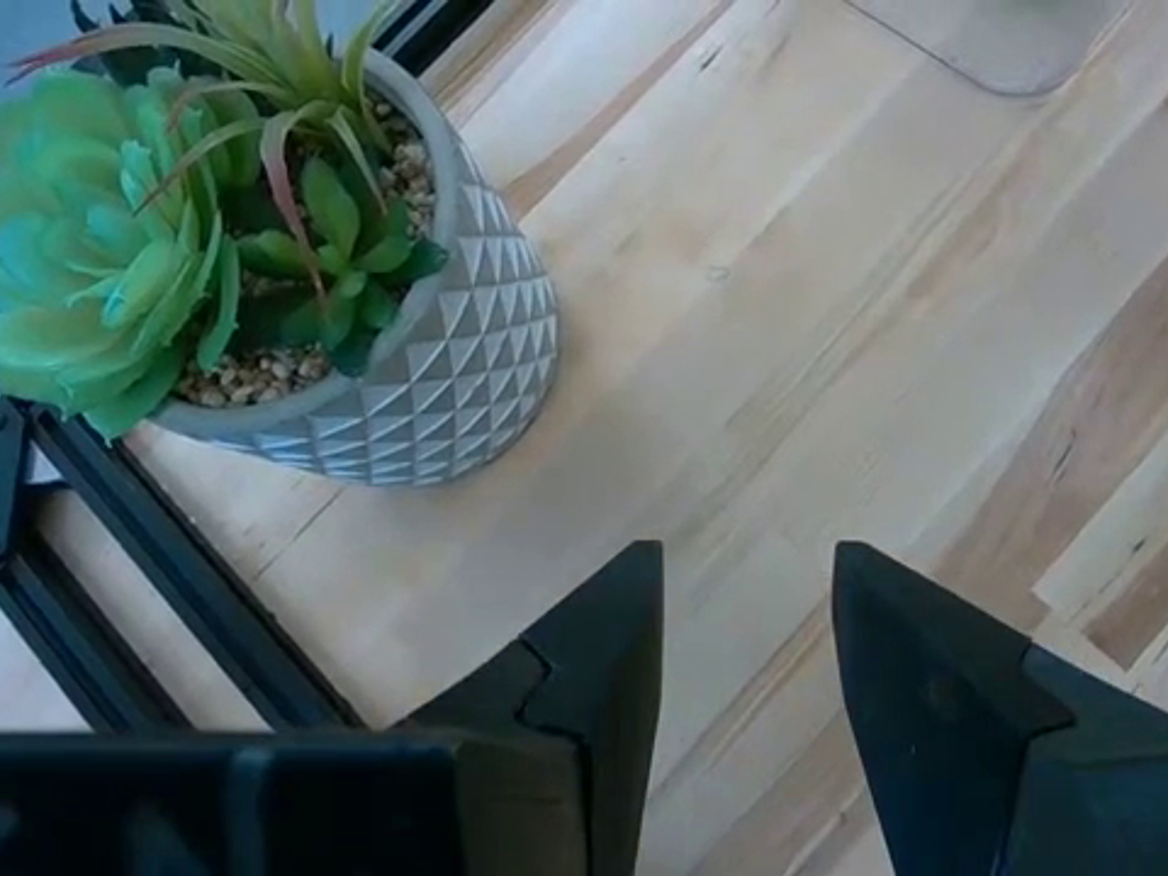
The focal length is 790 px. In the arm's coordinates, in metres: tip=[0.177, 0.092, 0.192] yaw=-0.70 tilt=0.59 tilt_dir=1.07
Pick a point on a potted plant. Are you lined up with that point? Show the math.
Potted plant: at (237, 251)
Going straight down, the gripper lands at: (787, 614)
Offset right in the picture ≈ -0.137 m
Offset up in the picture ≈ 0.088 m
Picture right, in the arm's axes = (cos(yaw), sin(yaw)) = (cos(-0.70), sin(-0.70)) = (0.765, -0.644)
Picture up, in the arm's axes = (-sin(yaw), cos(yaw)) = (0.644, 0.765)
Move = offset right · picture right + offset up · picture up = -0.137 · (0.765, -0.644) + 0.088 · (0.644, 0.765) = (-0.048, 0.156) m
Goal = tip + move = (0.177, 0.092) + (-0.048, 0.156) = (0.129, 0.248) m
Distance to move = √((-0.048)² + 0.156²) = 0.163 m
Lined up (within 0.02 m)? 0.163 ≥ 0.02, so no
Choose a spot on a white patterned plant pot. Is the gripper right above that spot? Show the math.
White patterned plant pot: at (400, 427)
Going straight down, the gripper lands at: (787, 614)
Offset right in the picture ≈ -0.122 m
Offset up in the picture ≈ 0.058 m
Picture right, in the arm's axes = (cos(yaw), sin(yaw)) = (cos(-0.70), sin(-0.70)) = (0.765, -0.644)
Picture up, in the arm's axes = (-sin(yaw), cos(yaw)) = (0.644, 0.765)
Move = offset right · picture right + offset up · picture up = -0.122 · (0.765, -0.644) + 0.058 · (0.644, 0.765) = (-0.056, 0.123) m
Goal = tip + move = (0.177, 0.092) + (-0.056, 0.123) = (0.121, 0.215) m
Distance to move = √((-0.056)² + 0.123²) = 0.135 m
Lined up (within 0.02 m)? 0.135 ≥ 0.02, so no
